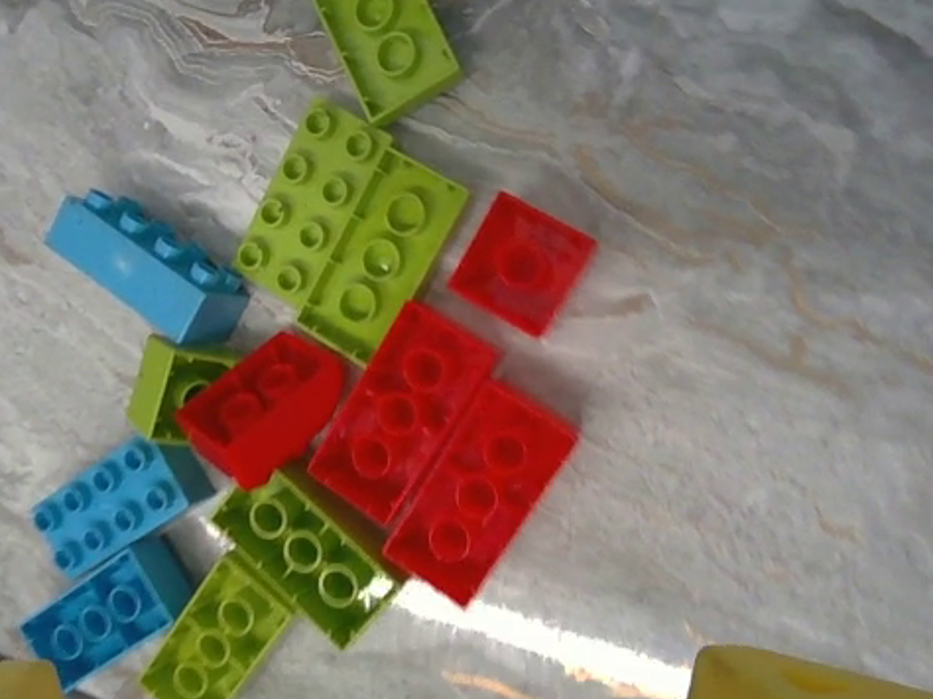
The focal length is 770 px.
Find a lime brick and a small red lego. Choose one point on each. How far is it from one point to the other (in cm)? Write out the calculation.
Lime brick: pixel (317, 550), depth ≈ 26.0 cm
Small red lego: pixel (524, 260), depth ≈ 22.2 cm
Offset across the image ≈ 11.0 cm
Depth offset = 26.0 - 22.2 = 3.8 cm
Straight-line distance = √(offset across the image² + depth offset²) = √(11.0² + 3.8²) = 11.6 cm
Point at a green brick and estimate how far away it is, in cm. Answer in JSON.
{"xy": [378, 18], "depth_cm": 24.1}
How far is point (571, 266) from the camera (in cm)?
21.8
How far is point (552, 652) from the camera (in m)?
0.249
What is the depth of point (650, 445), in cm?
23.4
